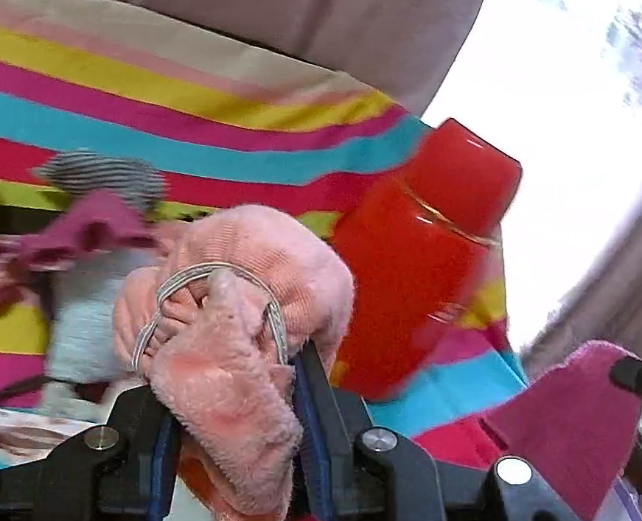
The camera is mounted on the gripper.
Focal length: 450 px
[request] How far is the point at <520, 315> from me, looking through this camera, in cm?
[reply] Roughly 137.2cm.
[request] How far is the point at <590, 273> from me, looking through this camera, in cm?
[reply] Roughly 115.4cm.
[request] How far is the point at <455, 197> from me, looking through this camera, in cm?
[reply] Roughly 30.0cm.
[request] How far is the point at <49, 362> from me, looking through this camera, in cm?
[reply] Roughly 22.3cm.
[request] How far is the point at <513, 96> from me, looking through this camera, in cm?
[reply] Roughly 93.7cm.
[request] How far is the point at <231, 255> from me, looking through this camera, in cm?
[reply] Roughly 11.6cm.
